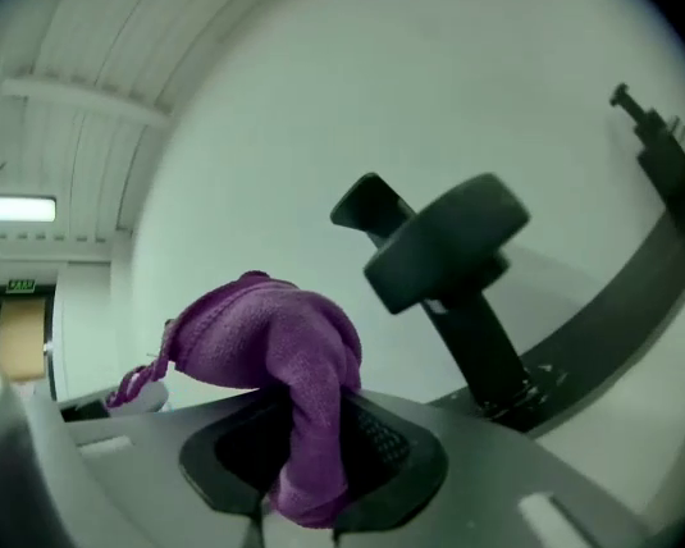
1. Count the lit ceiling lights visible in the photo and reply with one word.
One
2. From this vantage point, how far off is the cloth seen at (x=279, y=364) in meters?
Approx. 0.079 m.
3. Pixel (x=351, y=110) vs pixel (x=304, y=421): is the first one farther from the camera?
Yes.
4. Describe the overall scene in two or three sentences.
A purple cloth is bunched up between the dark fingers of a gripper, in front of a pale wall. Black hooks or pegs stick out from a dark rail on the wall. On the left, there is a white ceiling with a light and a doorway with a green sign above it.
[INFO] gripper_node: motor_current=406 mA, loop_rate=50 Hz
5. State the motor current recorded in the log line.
406 mA
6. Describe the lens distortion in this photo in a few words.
Strong, wide-angle fisheye distortion
